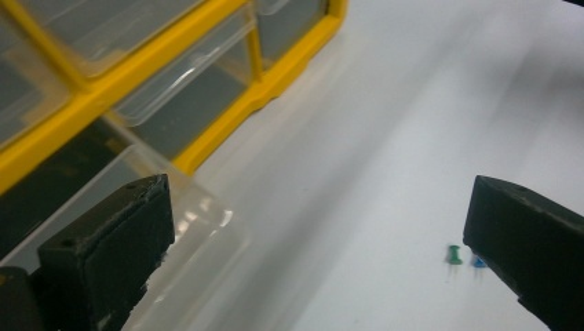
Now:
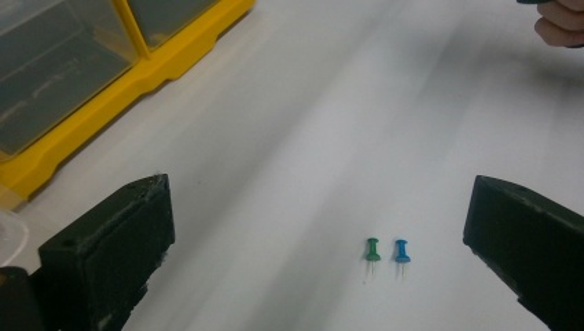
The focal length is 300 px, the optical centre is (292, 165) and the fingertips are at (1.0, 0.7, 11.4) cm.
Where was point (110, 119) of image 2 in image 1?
[230, 132]
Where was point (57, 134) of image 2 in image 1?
[196, 146]
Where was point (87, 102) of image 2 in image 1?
[215, 119]
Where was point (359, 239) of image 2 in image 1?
[441, 245]
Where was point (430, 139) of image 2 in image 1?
[503, 159]
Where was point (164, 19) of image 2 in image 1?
[273, 47]
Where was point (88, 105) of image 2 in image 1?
[217, 122]
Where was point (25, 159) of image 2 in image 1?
[177, 165]
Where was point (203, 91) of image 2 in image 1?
[300, 109]
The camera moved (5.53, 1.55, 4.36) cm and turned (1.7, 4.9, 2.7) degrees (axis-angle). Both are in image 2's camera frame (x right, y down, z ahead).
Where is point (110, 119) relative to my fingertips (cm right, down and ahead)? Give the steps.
In image 1: (230, 132)
Lens distortion: small
Without the rotation = (230, 132) rotated by (-1.7, -4.9, -2.7) degrees = (202, 144)
Parallax in x = 202 − 110 = 92 px
Pixels from centre = 202 − 292 = -90 px
Depth = (focal length × move right − pixels from centre × move ahead) ÷ parallax = (300 × 5.53 − (-90) × 4.36) ÷ 92 = (1659 − (-392.4)) ÷ 92 = 2051.4 ÷ 92 = 22.3 cm
Right of the camera = (x − centre x) × depth ÷ focal length = (110 − 292) × 22.3 ÷ 300 = -13.5 cm
Down from the camera = (y − centre y) × depth ÷ focal length = (119 − 165) × 22.3 ÷ 300 = -3.4 cm
From the fingertips = (right, down, depth) − fingertips = (-13.5, -3.4, 22.3) − (1.0, 0.7, 11.4) = (-14.5, -4.1, 10.9) cm
Between the fingers? no
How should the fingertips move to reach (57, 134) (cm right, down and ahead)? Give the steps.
In image 1: (196, 146)
Lens distortion: small
Without the rotation = (196, 146) rotated by (-1.7, -4.9, -2.7) degrees = (166, 160)
Parallax in x = 166 − 57 = 109 px
Pixels from centre = 166 − 292 = -126 px
Depth = (focal length × move right − pixels from centre × move ahead) ÷ parallax = (300 × 5.53 − (-126) × 4.36) ÷ 109 = (1659 − (-549.36)) ÷ 109 = 2208.36 ÷ 109 = 20.3 cm
Right of the camera ≈ -16.1 cm
Down from the camera ≈ -2.1 cm
From the fingertips = (right, down, depth) − fingertips = (-16.1, -2.1, 20.3) − (1.0, 0.7, 11.4) = (-17.1, -2.8, 8.9) cm
Between the fingers? no
